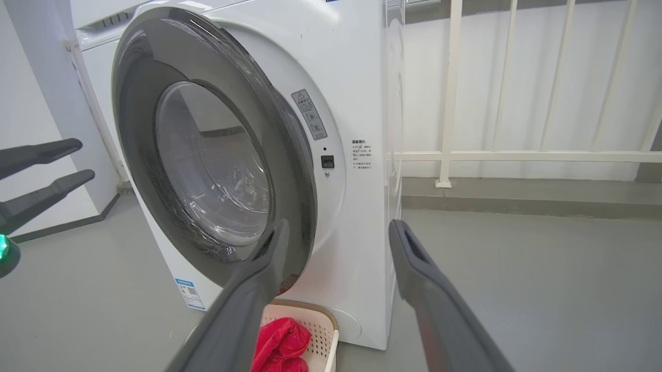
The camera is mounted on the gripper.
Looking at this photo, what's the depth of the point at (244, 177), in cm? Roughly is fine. Depth: 56 centimetres.
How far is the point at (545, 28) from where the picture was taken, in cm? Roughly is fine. Close to 101 centimetres.
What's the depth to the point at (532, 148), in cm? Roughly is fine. Around 120 centimetres.
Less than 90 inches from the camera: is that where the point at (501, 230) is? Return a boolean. true
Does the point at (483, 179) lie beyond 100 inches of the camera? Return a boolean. false
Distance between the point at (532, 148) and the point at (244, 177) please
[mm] approx 1357 millimetres
